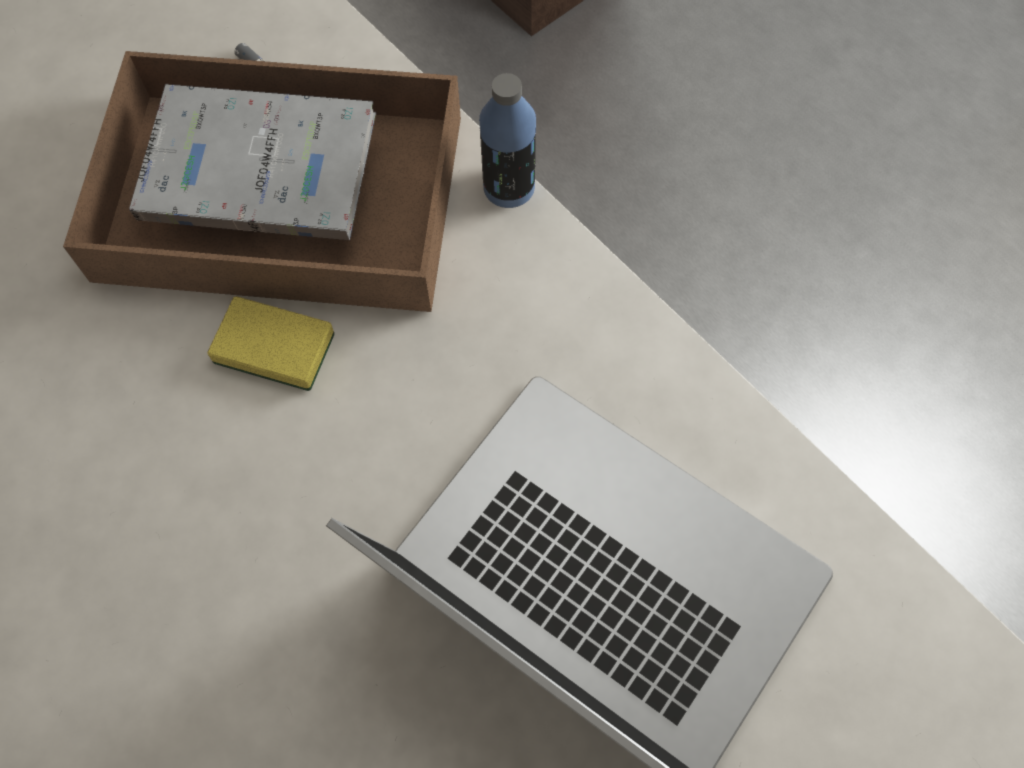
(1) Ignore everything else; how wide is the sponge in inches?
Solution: Best guess: 3.0 inches.
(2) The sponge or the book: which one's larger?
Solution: Going with the book.
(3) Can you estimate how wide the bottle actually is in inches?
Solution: It's about 2.3 inches across.
